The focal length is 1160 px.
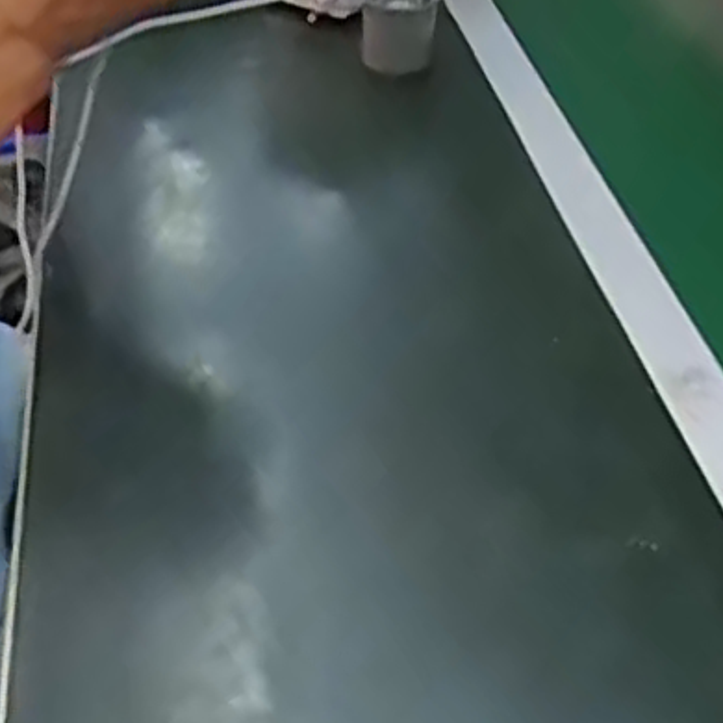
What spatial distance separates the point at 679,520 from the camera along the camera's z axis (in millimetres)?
505

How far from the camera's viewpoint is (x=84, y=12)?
0.483m

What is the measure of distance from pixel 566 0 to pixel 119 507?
1.211 metres

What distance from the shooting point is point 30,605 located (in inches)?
18.49

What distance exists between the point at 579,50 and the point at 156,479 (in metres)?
1.226

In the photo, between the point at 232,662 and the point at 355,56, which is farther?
the point at 355,56

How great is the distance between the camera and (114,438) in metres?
0.547

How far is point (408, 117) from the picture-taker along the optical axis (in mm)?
794

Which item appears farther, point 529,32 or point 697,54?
point 697,54

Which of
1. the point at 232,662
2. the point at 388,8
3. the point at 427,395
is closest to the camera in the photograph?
the point at 232,662

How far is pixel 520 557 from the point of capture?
50.1 cm

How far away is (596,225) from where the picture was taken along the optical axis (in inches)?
27.38

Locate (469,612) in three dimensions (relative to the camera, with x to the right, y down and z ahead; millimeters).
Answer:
(45, 103, 480)

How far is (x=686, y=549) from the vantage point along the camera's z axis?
493 millimetres

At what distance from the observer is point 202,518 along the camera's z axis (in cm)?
52.2

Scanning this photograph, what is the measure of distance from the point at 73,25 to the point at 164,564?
23.1 cm

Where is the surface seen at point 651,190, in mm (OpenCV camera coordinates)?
(454, -268, 1799)

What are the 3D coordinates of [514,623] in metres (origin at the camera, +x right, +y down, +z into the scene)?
(0.062, 0.106, 0.474)

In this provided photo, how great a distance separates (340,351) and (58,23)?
0.729ft

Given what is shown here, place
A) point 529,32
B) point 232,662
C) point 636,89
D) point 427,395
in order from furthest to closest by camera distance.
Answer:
point 636,89 > point 529,32 > point 427,395 > point 232,662

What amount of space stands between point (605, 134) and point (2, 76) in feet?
4.301

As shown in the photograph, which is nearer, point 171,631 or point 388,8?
point 171,631

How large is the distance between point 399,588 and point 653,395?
0.166 meters
